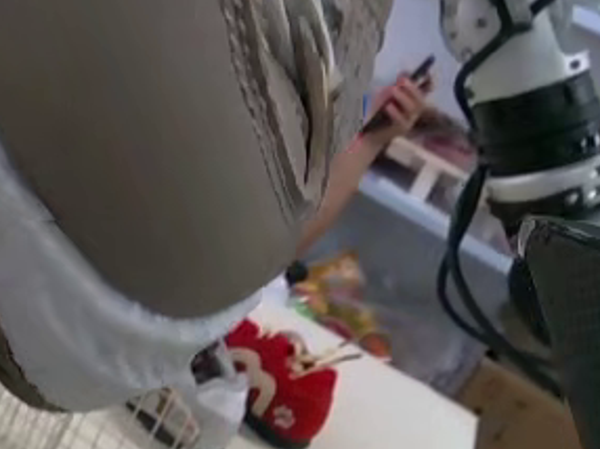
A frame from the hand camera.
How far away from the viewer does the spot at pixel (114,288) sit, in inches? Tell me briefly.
The spot at pixel (114,288) sits 2.9 in from the camera.
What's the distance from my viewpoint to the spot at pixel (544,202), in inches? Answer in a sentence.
In camera coordinates, the spot at pixel (544,202) has a depth of 15.7 in.
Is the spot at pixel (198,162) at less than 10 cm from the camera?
yes
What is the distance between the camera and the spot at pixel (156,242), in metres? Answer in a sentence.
The distance between the lens and the spot at pixel (156,242) is 0.072 m.
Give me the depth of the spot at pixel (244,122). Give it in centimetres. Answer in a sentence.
The spot at pixel (244,122) is at a depth of 7.8 cm.
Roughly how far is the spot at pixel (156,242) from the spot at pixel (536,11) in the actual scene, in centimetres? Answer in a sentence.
The spot at pixel (156,242) and the spot at pixel (536,11) sit about 32.7 cm from each other.
